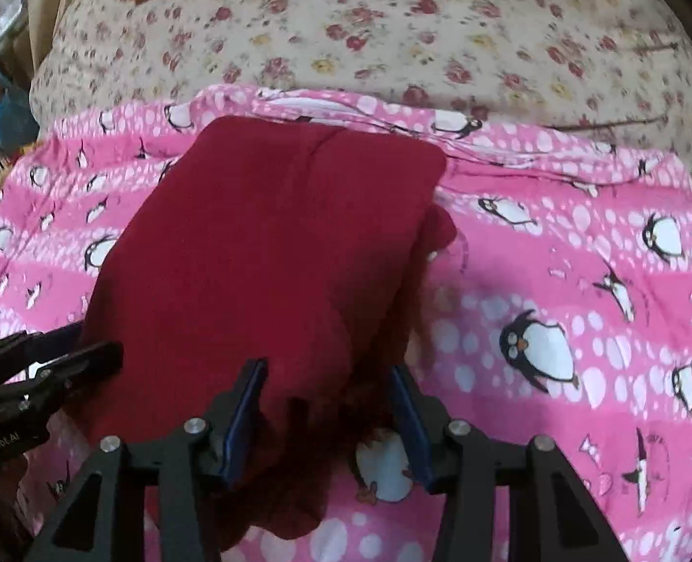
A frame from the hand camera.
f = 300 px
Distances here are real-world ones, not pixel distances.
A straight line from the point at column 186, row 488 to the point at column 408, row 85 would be 32.3 cm long.
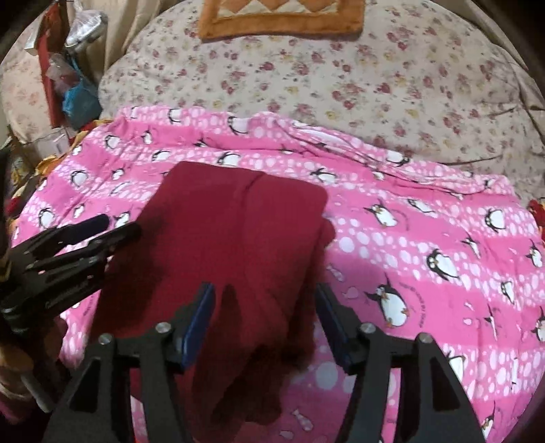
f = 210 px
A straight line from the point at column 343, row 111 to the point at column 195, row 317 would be 40.9 cm long.
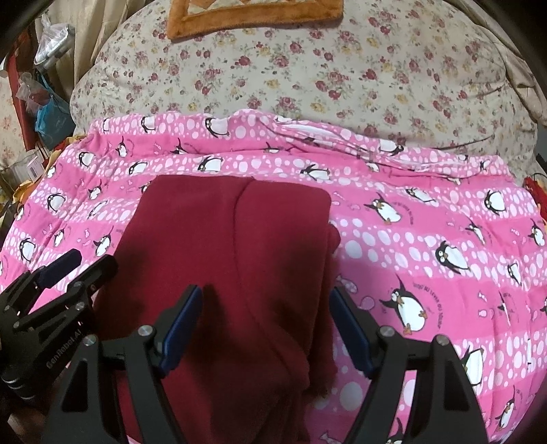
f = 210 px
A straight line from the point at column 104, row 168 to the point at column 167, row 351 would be 51.6 cm long.
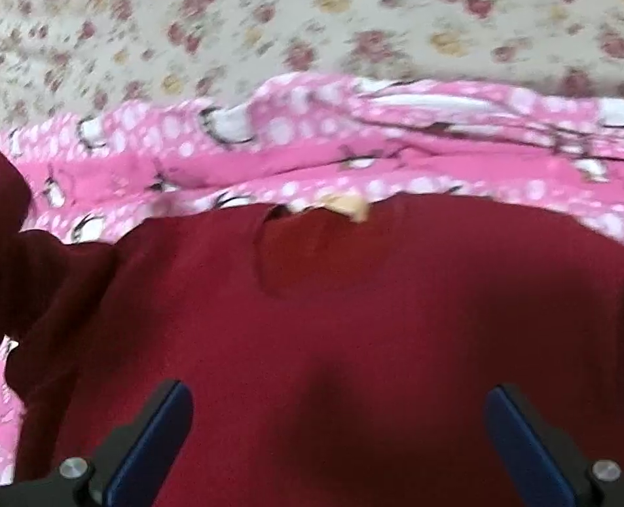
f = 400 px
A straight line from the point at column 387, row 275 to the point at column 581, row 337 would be 11.1 cm long.
